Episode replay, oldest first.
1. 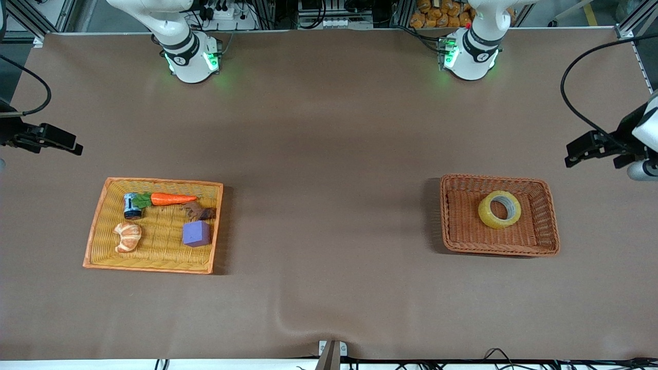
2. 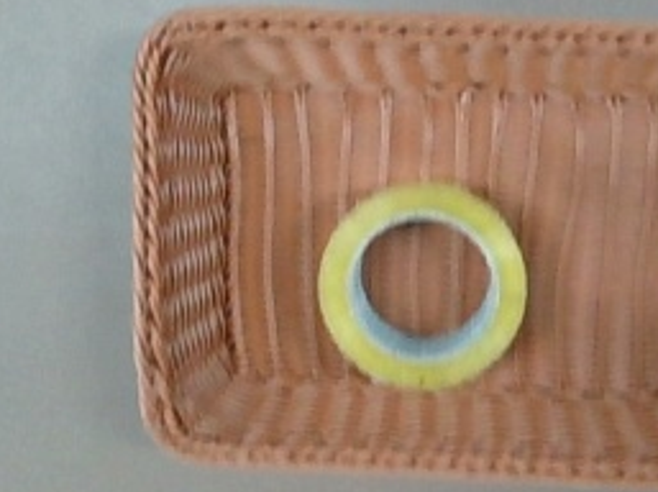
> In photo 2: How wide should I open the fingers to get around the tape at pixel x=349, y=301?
0.114 meters
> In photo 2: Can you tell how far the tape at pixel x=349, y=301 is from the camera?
0.547 meters
